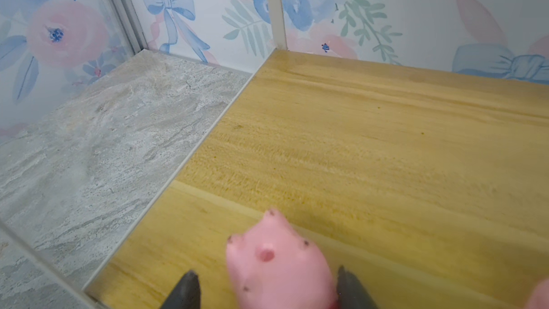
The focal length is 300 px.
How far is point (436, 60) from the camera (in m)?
0.391
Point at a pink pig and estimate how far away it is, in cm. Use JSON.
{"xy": [280, 291], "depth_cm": 8.1}
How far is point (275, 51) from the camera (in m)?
0.256
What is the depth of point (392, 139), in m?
0.168
